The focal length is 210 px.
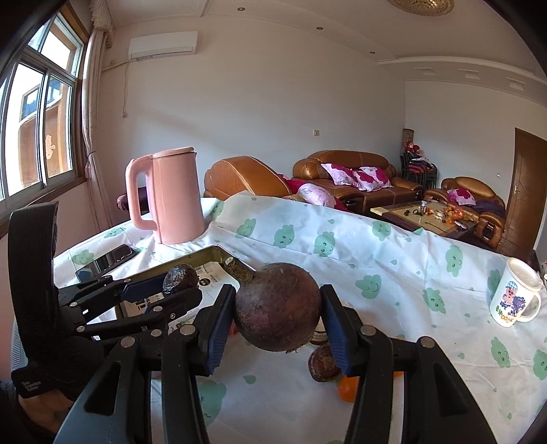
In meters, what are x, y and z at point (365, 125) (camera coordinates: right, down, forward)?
(1.559, -1.914, 3.069)

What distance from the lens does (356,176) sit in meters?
2.53

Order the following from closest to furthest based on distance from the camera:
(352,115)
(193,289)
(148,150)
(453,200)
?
(193,289), (148,150), (453,200), (352,115)

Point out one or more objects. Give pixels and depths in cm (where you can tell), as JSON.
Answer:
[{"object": "table", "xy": [376, 266], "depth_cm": 36.2}, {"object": "mug", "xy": [515, 297]}]

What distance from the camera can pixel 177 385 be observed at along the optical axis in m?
0.05

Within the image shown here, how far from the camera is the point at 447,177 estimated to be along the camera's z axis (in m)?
2.96

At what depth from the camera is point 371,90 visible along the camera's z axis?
2.86 meters

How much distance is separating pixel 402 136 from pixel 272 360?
4.96 m

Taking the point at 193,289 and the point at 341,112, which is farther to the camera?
the point at 341,112

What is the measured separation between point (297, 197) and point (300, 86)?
80.65 inches

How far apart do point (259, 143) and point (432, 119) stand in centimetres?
363.0

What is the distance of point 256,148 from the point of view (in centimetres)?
247.9

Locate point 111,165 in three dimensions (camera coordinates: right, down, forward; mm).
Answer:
(-1847, -781, 1721)

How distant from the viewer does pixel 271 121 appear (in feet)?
7.95

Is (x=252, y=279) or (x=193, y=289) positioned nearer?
(x=252, y=279)

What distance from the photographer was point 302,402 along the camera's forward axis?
156 millimetres

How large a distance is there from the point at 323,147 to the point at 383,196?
3.769 feet

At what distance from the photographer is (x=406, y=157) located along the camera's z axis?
334.9 centimetres
